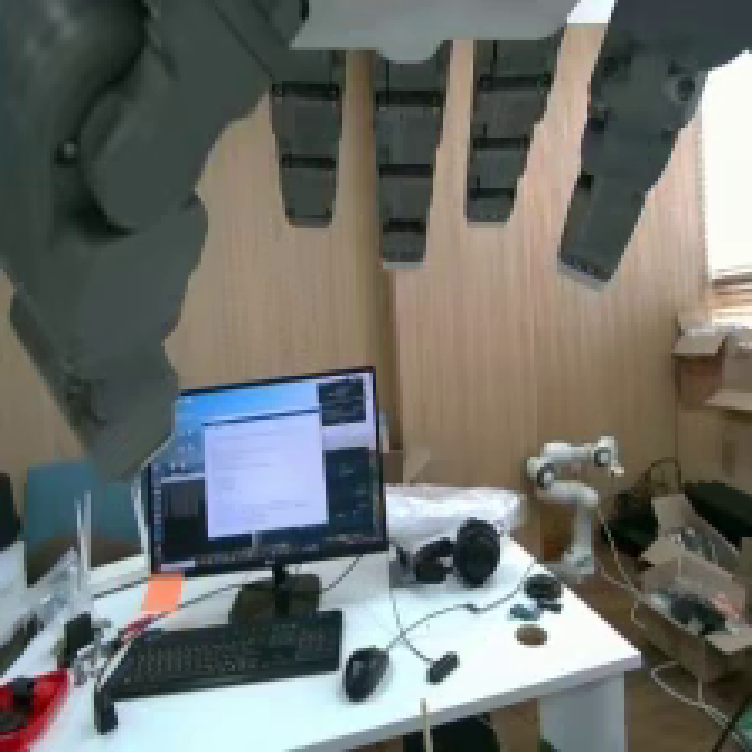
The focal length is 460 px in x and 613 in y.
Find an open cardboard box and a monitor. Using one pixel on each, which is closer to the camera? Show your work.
Open cardboard box: at (676, 515), depth ≈ 242.0 cm
Monitor: at (270, 478), depth ≈ 106.6 cm
Comparison: 106.6 < 242.0
Closer: monitor
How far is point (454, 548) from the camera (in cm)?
108.1
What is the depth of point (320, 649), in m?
0.880
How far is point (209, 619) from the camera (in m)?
1.047
